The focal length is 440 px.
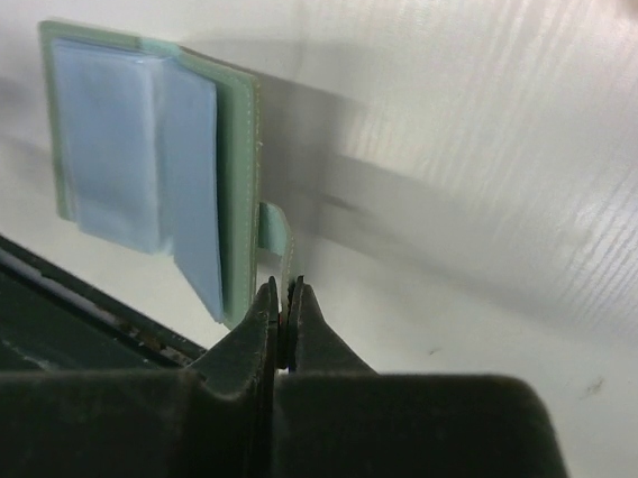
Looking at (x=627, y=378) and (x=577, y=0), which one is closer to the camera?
(x=577, y=0)

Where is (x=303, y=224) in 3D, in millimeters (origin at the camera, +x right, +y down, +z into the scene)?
(-7, -6, 197)

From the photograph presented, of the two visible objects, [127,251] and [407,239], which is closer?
[407,239]

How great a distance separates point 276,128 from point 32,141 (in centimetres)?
15.7

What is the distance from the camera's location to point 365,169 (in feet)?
0.580

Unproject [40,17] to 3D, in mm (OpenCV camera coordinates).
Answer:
(-136, -109, 210)

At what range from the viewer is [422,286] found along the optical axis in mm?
186

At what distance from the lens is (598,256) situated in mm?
156

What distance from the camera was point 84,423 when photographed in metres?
0.032

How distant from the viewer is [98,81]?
195mm

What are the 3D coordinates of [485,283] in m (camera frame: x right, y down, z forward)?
(0.066, 0.017, 0.175)

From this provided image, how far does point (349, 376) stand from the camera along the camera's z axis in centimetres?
3.5

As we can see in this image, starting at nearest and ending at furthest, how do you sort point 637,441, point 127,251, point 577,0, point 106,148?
1. point 577,0
2. point 637,441
3. point 106,148
4. point 127,251

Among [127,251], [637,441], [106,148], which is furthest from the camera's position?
[127,251]

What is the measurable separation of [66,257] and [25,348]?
11.5 cm

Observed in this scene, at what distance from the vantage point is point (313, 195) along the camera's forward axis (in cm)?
19.0

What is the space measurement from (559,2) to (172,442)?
0.519 ft

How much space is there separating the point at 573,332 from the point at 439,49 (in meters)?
0.117

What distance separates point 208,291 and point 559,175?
13.4 cm

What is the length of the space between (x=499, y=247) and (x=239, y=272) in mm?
98

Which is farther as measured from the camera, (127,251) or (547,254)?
(127,251)

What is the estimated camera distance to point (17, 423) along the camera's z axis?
3.2cm

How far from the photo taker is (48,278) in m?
0.297
